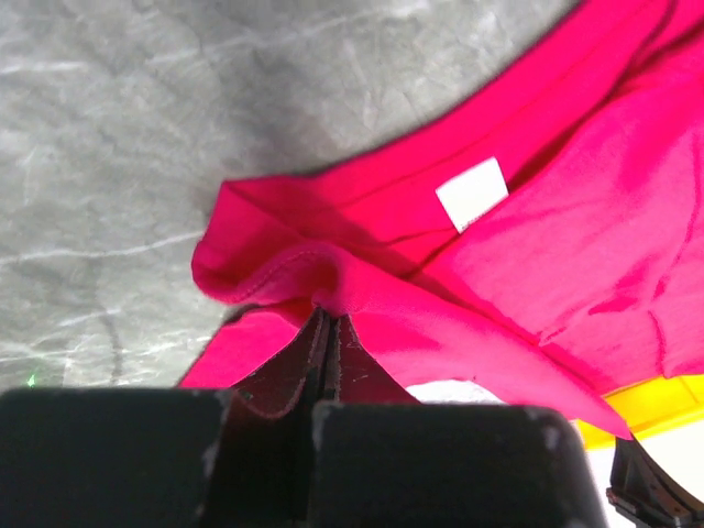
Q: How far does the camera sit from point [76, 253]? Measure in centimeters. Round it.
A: 15 centimeters.
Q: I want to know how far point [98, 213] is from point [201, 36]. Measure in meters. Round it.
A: 0.07 meters.
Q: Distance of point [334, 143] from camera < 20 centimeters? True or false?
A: True.
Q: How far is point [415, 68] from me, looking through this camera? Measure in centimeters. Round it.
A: 12 centimeters.
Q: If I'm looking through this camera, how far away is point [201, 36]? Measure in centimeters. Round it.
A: 10 centimeters.
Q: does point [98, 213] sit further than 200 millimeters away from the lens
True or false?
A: False.
